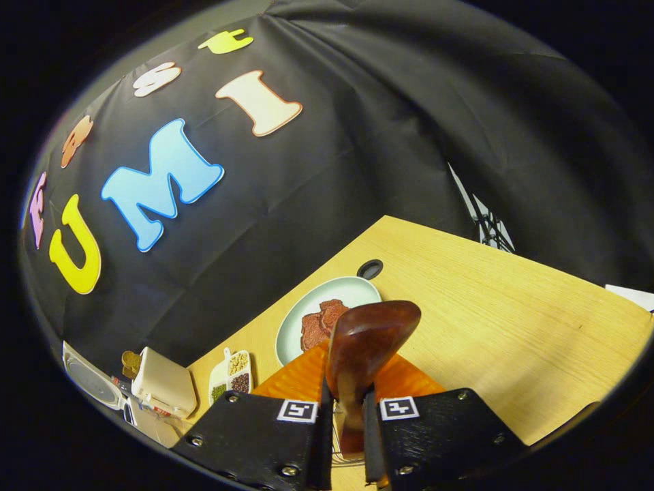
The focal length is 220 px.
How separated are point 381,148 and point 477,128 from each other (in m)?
0.281

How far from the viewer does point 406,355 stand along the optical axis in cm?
20.8

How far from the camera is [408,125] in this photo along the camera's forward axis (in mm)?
499

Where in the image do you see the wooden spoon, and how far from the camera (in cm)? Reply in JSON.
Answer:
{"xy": [364, 348], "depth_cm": 6.5}

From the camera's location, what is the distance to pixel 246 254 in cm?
56.5

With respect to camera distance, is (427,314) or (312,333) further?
(312,333)

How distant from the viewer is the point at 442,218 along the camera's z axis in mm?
601

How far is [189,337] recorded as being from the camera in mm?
548

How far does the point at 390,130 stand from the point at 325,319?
22.32 inches

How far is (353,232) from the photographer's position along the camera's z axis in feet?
2.034

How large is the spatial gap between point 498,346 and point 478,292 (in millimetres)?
84

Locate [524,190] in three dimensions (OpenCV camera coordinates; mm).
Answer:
(475, -159, 355)

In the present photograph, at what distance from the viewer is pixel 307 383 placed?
87 millimetres

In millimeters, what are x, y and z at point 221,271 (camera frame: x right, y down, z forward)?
(-292, 78, 555)

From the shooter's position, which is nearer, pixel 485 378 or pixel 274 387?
pixel 274 387

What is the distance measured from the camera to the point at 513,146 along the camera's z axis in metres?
0.312

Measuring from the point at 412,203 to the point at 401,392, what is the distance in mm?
607

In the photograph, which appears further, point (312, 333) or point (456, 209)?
point (456, 209)
